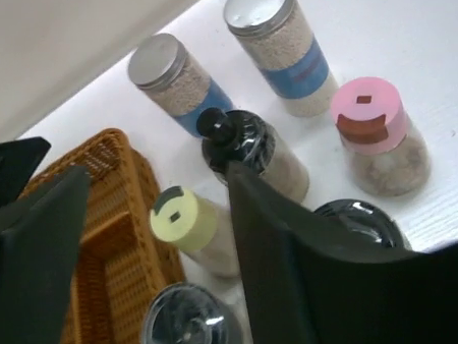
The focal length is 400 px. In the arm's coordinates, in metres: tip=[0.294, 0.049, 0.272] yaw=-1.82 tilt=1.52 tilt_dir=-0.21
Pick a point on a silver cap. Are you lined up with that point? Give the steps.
Silver cap: at (262, 4)
Going straight down, the gripper lands at: (346, 300)
Gap right in the image ≈ 0.025 m, after correcting for the viewing angle (in raw pixels, the point is left of the landing spot)
Gap up in the image ≈ 0.194 m
Image right, in the arm's axes = (cos(yaw), sin(yaw)) = (cos(-1.82), sin(-1.82)) = (-0.247, -0.969)
Image up, in the arm's axes = (-sin(yaw), cos(yaw)) = (0.969, -0.247)
Move = gap right × image right + gap up × image up = 0.025 × (-0.247, -0.969) + 0.194 × (0.969, -0.247) = (0.182, -0.072) m
Goal = tip + move = (0.294, 0.049) + (0.182, -0.072) = (0.476, -0.023) m
Length of the move = √(0.182² + (-0.072)²) = 0.196 m
Lined up (within 0.02 m)? 0.196 ≥ 0.02, so no
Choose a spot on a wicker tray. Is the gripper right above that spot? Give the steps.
Wicker tray: at (123, 269)
Going straight down, the gripper lands at: (346, 300)
Gap right in the image ≈ -0.227 m
Gap up in the image ≈ 0.062 m
Image right, in the arm's axes = (cos(yaw), sin(yaw)) = (cos(-1.82), sin(-1.82)) = (-0.247, -0.969)
Image up, in the arm's axes = (-sin(yaw), cos(yaw)) = (0.969, -0.247)
Move = gap right × image right + gap up × image up = -0.227 × (-0.247, -0.969) + 0.062 × (0.969, -0.247) = (0.116, 0.205) m
Goal = tip + move = (0.294, 0.049) + (0.116, 0.205) = (0.410, 0.254) m
Length of the move = √(0.116² + 0.205²) = 0.236 m
Lined up (within 0.02 m)? 0.236 ≥ 0.02, so no
